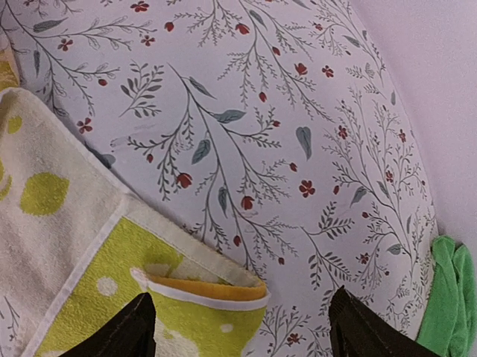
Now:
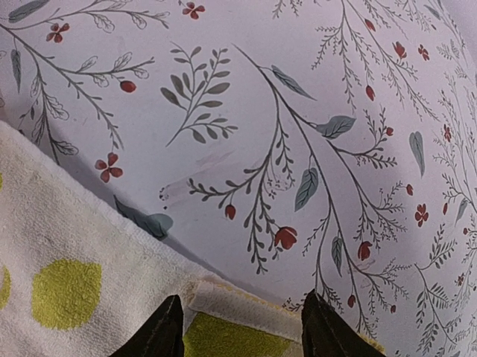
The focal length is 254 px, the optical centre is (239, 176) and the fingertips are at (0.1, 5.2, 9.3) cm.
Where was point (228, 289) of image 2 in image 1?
[143, 206]
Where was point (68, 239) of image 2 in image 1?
[54, 162]
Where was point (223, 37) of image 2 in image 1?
[162, 58]
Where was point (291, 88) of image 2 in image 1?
[200, 91]
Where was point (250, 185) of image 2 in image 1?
[164, 144]
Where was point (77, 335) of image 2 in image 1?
[44, 221]
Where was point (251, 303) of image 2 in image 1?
[157, 219]
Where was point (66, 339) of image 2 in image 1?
[36, 223]
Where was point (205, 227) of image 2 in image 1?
[133, 165]
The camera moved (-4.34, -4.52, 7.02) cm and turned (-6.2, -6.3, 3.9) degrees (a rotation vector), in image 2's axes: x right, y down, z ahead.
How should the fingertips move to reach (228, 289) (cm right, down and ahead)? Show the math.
Match in image 1: (143, 206)
Lens distortion: small
Without the rotation = (143, 206) rotated by (6.2, 6.3, -3.9) degrees = (176, 183)
Disparity in y = 183 − 289 = -106 px
Pixels from centre = 183 − 176 = 7 px
Depth = (focal length × move down − pixels from centre × move ahead) / disparity = (254 × (-4.52) − 7 × 7.02) / (-106) = (-1148.08 − 49.14) / (-106) = -1197.22 / (-106) = 11.3 cm
Right of the camera ≈ -0.5 cm
Down from the camera ≈ 5.4 cm
From the fingertips = (right, down, depth) − fingertips = (-0.5, 5.4, 11.3) − (0.1, 5.2, 9.3) = (-0.6, 0.2, 2.0) cm
Between the fingers? no
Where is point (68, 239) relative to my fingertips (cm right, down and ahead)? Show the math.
Match in image 1: (54, 162)
Lens distortion: too large to triangulate
Estimated depth ≈ 8.8 cm
Right of the camera ≈ -7.2 cm
Down from the camera ≈ 2.6 cm
From the fingertips = (right, down, depth) − fingertips = (-7.2, 2.6, 8.8) − (0.1, 5.2, 9.3) = (-7.3, -2.6, -0.5) cm
Between the fingers? no
